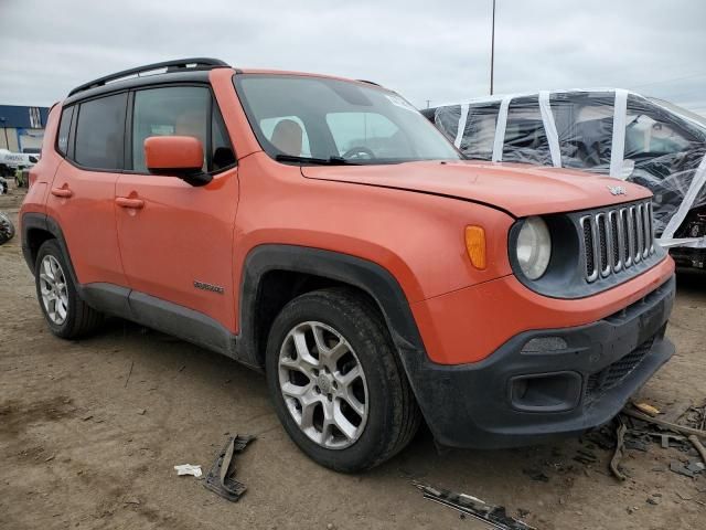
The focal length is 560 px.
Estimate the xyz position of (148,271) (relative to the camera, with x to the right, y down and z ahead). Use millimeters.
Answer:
(-1201, 36, 3268)

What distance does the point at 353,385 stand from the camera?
2408 mm

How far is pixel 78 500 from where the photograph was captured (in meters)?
2.33

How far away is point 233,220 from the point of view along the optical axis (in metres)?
2.67

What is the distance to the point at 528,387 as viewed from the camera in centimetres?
208

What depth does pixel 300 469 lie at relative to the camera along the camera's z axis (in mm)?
2541

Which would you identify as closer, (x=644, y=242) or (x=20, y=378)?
(x=644, y=242)

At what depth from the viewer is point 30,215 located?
439cm

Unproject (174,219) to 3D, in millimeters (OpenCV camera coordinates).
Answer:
(-956, -246, 2988)

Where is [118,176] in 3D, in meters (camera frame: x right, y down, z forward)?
(-1.47, -0.56, 3.48)

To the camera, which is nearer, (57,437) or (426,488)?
(426,488)

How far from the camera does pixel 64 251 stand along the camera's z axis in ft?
13.2

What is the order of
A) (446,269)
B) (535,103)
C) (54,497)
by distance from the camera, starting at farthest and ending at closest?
(535,103) > (54,497) > (446,269)

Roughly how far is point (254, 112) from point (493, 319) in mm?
1648

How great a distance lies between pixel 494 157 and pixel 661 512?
5.25 metres

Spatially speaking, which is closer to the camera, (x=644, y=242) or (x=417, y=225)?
(x=417, y=225)

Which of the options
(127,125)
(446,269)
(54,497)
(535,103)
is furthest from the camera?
(535,103)

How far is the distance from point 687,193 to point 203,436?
16.6ft

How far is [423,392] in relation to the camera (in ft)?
6.81

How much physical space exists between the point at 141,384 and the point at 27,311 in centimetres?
250

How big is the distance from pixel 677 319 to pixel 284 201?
156 inches

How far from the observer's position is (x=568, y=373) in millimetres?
1986

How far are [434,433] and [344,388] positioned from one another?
1.39 feet
